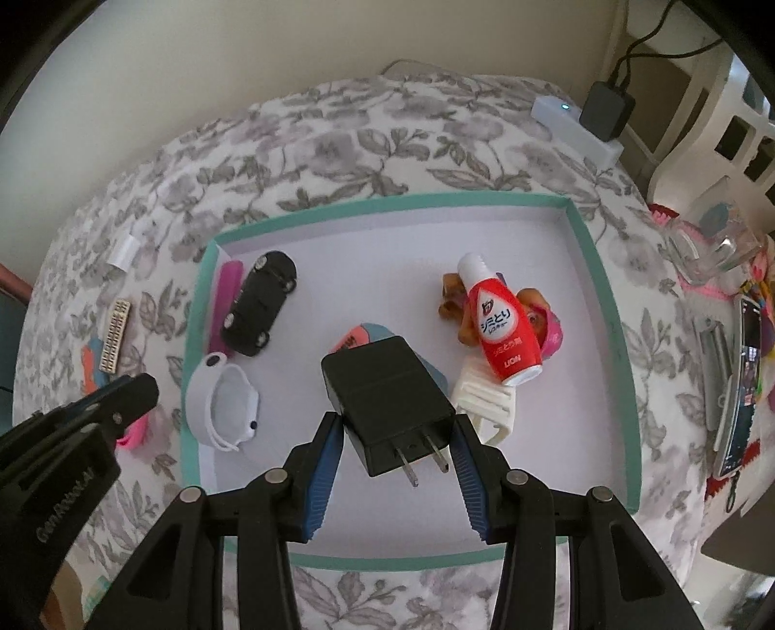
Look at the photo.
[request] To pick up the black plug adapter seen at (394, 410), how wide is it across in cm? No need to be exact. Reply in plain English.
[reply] Best guess: 4 cm.
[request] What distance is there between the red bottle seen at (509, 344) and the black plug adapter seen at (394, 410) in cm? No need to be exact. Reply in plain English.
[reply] 6 cm
